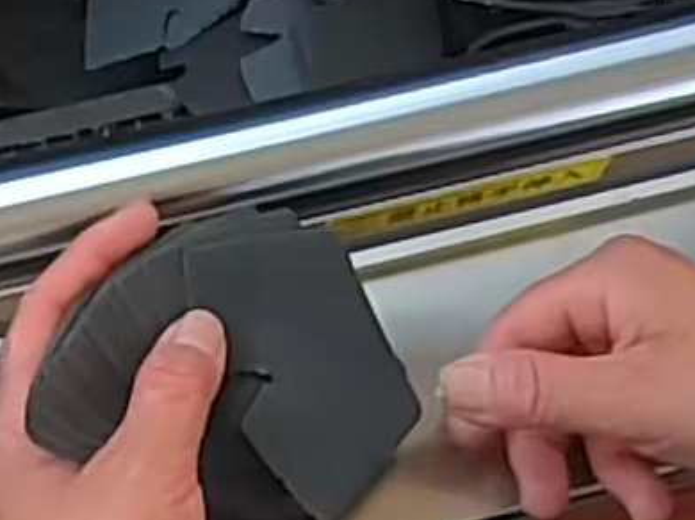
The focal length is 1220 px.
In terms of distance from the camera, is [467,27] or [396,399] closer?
[396,399]

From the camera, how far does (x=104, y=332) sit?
0.342 metres

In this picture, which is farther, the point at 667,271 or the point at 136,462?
the point at 667,271

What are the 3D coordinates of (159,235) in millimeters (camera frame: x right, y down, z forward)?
(-56, -7, 360)

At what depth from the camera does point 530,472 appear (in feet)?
1.268

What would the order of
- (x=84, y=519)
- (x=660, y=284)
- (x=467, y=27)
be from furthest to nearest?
1. (x=467, y=27)
2. (x=660, y=284)
3. (x=84, y=519)

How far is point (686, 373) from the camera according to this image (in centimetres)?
33.5

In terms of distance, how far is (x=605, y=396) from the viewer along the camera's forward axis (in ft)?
1.123

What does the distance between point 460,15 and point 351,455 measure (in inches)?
8.67

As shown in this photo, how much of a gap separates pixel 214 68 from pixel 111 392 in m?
0.203

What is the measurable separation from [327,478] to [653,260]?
0.114 meters

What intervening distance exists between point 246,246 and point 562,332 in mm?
98

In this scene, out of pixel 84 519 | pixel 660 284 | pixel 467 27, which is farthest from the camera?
pixel 467 27

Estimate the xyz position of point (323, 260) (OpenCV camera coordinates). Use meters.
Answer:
(-0.008, 0.000, 0.375)

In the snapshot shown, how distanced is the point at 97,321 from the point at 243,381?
0.048 metres

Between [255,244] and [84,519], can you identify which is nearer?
[84,519]

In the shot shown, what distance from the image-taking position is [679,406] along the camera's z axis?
13.12 inches

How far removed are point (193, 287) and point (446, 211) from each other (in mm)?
101

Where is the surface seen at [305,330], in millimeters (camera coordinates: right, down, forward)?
(-13, 21, 369)

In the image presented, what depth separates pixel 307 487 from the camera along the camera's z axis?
1.177 feet

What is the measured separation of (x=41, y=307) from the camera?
1.133 ft

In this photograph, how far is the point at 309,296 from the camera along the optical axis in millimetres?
372

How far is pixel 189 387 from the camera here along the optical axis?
13.01 inches
